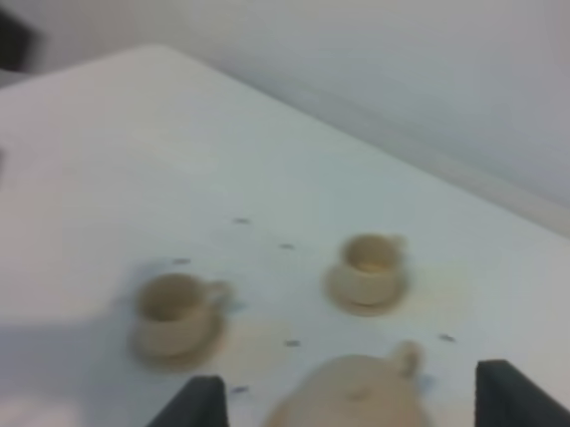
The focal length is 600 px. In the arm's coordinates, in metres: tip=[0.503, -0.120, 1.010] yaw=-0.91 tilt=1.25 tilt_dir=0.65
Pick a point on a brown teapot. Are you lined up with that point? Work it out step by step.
Brown teapot: at (349, 426)
Going straight down, the gripper lands: below the picture
Gap right in the picture ≈ 0.020 m
Gap up in the picture ≈ 0.125 m
Picture right, in the arm's axes = (cos(yaw), sin(yaw)) = (cos(-0.91), sin(-0.91)) = (0.614, -0.790)
Picture up, in the arm's axes = (-sin(yaw), cos(yaw)) = (0.790, 0.614)
Move = gap right × picture right + gap up × picture up = 0.020 × (0.614, -0.790) + 0.125 × (0.790, 0.614) = (0.111, 0.061) m
Target = tip + move = (0.503, -0.120) + (0.111, 0.061) = (0.614, -0.059) m
Length of the move = √(0.111² + 0.061²) = 0.127 m
Lined up (within 0.02 m)? 0.127 ≥ 0.02, so no
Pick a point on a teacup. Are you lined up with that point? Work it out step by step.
Teacup: at (174, 302)
Going straight down, the gripper lands: below the picture
Gap right in the picture ≈ -0.107 m
Gap up in the picture ≈ 0.257 m
Picture right, in the arm's axes = (cos(yaw), sin(yaw)) = (cos(-0.91), sin(-0.91)) = (0.614, -0.790)
Picture up, in the arm's axes = (-sin(yaw), cos(yaw)) = (0.790, 0.614)
Move = gap right × picture right + gap up × picture up = -0.107 × (0.614, -0.790) + 0.257 × (0.790, 0.614) = (0.137, 0.242) m
Target = tip + move = (0.503, -0.120) + (0.137, 0.242) = (0.640, 0.122) m
Length of the move = √(0.137² + 0.242²) = 0.278 m
Lined up (within 0.02 m)? 0.278 ≥ 0.02, so no
